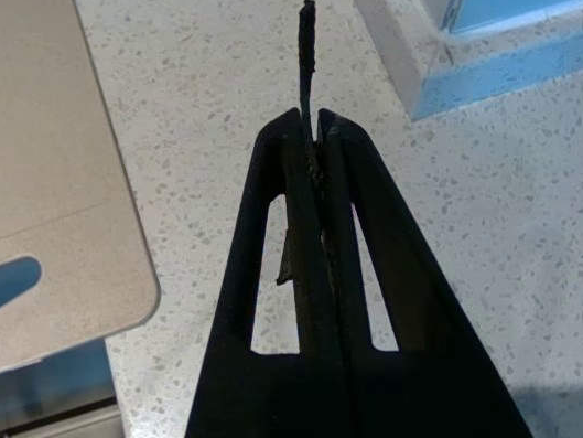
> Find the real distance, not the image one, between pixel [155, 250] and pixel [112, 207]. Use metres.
Close to 0.032 metres.
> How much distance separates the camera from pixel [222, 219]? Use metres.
About 0.352 metres from the camera.
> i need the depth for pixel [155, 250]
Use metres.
Looks like 0.347 metres.
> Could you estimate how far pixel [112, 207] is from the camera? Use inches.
Its depth is about 13.9 inches.
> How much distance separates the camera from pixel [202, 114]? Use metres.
Depth: 0.371 metres.
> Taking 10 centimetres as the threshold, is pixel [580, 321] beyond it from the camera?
yep
